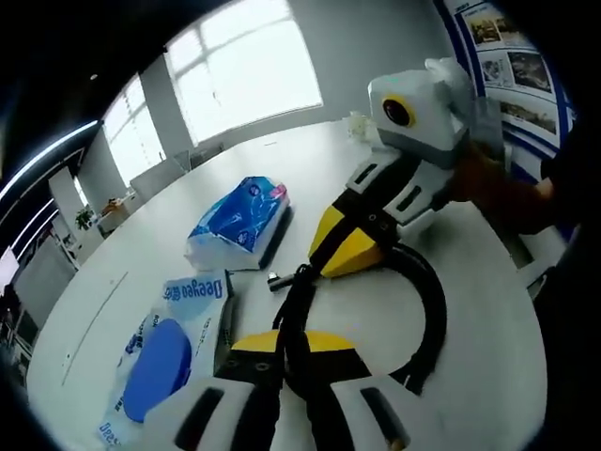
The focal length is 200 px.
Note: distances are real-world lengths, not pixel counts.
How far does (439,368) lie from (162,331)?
0.219 meters

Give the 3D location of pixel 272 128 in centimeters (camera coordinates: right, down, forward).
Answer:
(-28.2, -120.6, 194.5)

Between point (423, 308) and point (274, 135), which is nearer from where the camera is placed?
point (423, 308)

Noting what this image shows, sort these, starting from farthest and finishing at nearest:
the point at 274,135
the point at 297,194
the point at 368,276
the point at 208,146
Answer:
the point at 208,146 → the point at 274,135 → the point at 297,194 → the point at 368,276

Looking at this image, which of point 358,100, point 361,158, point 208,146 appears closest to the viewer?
point 361,158

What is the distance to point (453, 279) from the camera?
4.99 inches

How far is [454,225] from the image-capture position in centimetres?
17.3

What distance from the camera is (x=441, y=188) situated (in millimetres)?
112

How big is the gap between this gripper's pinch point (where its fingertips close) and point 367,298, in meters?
0.058

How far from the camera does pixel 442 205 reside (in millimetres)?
117

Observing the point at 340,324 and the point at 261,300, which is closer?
the point at 340,324

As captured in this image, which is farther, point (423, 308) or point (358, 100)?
point (358, 100)

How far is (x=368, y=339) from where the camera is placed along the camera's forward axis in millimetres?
115

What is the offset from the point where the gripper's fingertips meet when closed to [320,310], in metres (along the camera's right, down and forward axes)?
(0.019, 0.005, 0.020)

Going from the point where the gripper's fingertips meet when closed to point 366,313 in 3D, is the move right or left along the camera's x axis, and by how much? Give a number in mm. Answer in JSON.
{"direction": "right", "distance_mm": 52}

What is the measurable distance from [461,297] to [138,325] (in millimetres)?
330

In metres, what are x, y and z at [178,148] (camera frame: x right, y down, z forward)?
(-1.722, -1.281, 2.285)

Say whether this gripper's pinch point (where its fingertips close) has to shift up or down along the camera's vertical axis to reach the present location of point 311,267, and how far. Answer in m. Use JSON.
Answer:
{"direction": "up", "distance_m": 0.026}

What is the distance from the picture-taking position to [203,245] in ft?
0.617

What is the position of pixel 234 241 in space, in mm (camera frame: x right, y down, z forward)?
(-65, 3, 195)

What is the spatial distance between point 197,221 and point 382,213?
33.6 centimetres

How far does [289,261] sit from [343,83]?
2.053 meters

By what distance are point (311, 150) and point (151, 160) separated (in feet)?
11.036

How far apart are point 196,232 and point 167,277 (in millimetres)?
107

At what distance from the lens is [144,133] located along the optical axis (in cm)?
220.6

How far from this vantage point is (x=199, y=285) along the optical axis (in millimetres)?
164

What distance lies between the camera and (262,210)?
233mm
